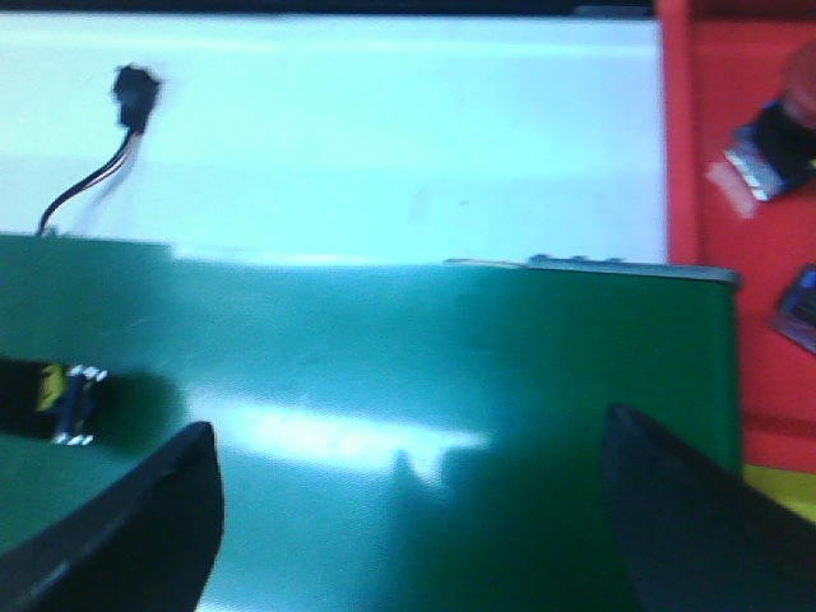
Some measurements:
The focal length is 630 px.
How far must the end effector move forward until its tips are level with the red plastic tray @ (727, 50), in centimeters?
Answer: Close to 26.6 centimeters.
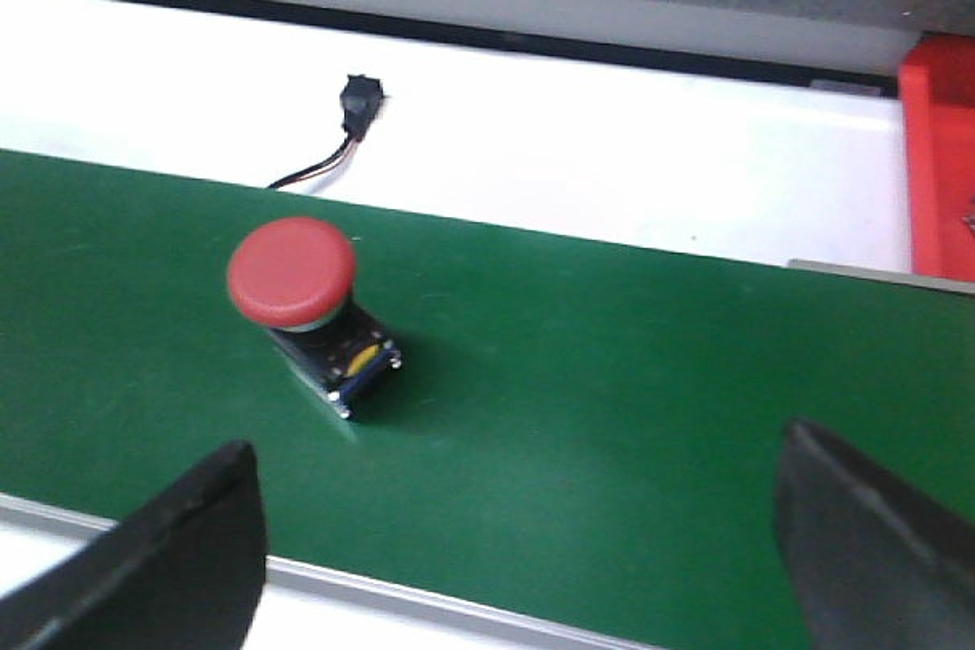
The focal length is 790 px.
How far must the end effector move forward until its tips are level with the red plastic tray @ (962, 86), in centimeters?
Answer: Close to 34.0 centimeters.
